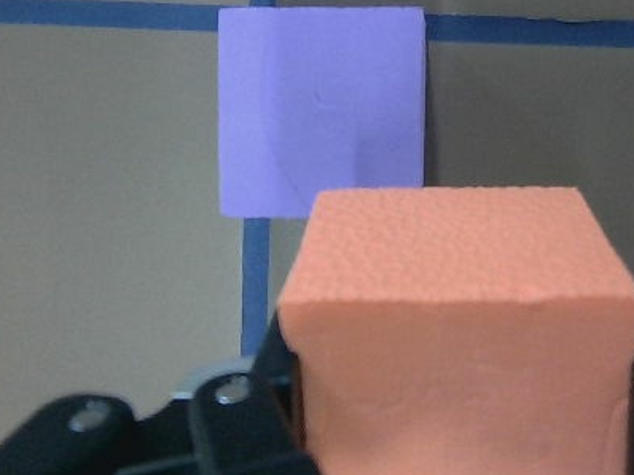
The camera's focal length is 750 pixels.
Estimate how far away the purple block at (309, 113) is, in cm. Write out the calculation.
True size: about 5.9 cm
Edge pixels: (219, 113), (422, 113)
Size in the image = 422 - 219 = 203 px
Depth = focal length * true size / size in the image = 750 * 5.9 / 203 = 21.8 cm
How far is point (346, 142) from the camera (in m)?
0.21
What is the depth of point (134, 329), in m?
0.29
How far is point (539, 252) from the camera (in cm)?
13.9
